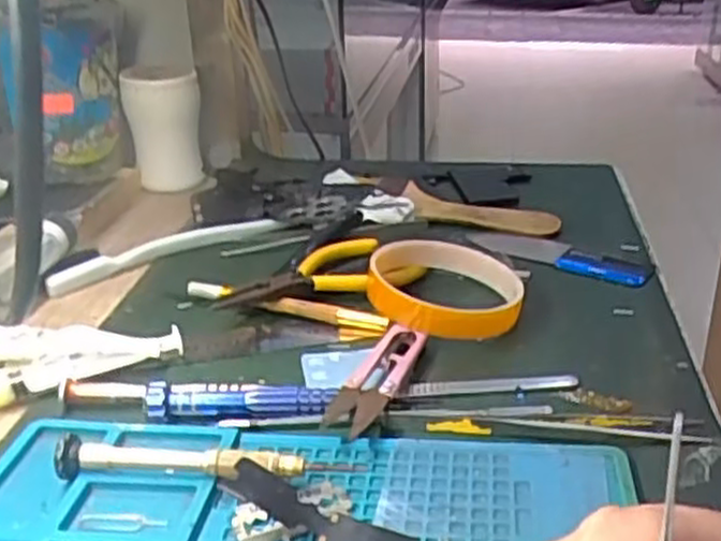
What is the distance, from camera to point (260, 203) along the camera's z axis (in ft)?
1.925

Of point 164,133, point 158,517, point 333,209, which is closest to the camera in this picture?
point 158,517

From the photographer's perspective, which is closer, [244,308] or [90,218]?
[244,308]

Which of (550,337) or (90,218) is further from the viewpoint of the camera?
(90,218)

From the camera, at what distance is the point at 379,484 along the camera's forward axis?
12.71 inches

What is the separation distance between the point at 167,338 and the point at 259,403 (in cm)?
7.3

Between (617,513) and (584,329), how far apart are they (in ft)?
0.782

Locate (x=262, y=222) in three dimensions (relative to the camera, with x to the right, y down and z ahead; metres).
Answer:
(-0.061, -0.030, 0.543)

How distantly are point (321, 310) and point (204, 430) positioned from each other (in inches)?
4.29

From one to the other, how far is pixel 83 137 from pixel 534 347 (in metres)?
0.358

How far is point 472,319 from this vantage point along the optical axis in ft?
1.357

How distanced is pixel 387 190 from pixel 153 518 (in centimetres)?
31.3

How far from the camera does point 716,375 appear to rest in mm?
1219

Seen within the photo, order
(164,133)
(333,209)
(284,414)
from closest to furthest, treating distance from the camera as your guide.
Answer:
(284,414), (333,209), (164,133)

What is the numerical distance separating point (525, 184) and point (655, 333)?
0.217 meters

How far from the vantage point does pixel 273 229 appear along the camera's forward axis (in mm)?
542

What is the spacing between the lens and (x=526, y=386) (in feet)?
1.230

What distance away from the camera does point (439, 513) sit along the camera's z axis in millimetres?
307

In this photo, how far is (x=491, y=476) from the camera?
0.322m

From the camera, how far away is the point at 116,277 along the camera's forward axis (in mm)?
508

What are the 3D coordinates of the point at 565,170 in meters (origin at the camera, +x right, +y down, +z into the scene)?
(0.160, -0.078, 0.646)

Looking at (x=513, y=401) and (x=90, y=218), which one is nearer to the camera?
(x=513, y=401)

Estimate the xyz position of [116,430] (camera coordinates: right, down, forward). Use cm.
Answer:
(-10.0, 6.7, 35.8)
